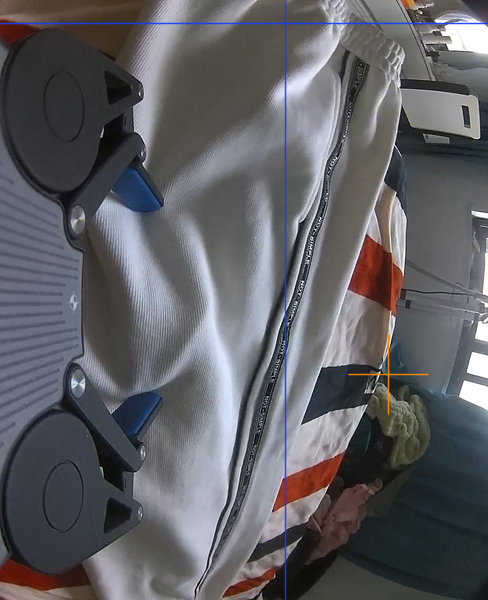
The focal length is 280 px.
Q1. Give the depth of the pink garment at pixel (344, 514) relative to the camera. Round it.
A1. 94 centimeters

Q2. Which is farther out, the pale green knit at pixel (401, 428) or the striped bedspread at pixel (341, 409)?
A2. the pale green knit

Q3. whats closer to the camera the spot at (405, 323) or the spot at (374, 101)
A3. the spot at (374, 101)

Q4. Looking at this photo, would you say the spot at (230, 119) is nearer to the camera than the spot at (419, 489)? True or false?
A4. true

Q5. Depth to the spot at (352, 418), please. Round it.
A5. 49 centimeters

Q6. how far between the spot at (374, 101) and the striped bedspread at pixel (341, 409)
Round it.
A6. 48 centimeters

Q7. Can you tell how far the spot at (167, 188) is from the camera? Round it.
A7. 15 centimeters

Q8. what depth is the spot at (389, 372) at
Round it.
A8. 117 centimeters

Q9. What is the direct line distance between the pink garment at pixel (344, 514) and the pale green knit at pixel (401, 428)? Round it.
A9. 48 centimeters

